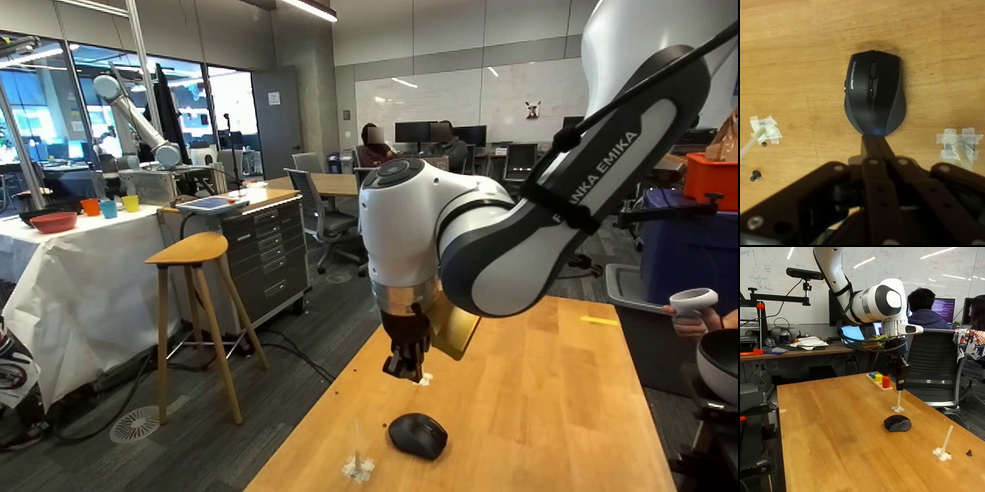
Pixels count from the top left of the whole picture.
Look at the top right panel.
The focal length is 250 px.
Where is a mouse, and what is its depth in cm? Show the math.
Location: (874, 85)
Endpoints: (845, 93), (904, 92)
Span in pixels = √((904 - 845)² + (93 - 92)²) = 59 px
True span ≈ 6.5 cm
Depth = focal length × true span / span in pixels = 250 × 6.5 / 59 = 27.5 cm
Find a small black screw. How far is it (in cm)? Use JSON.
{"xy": [756, 175], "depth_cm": 39.7}
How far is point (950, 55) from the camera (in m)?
0.264
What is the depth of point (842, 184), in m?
0.118
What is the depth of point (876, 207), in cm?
8.7
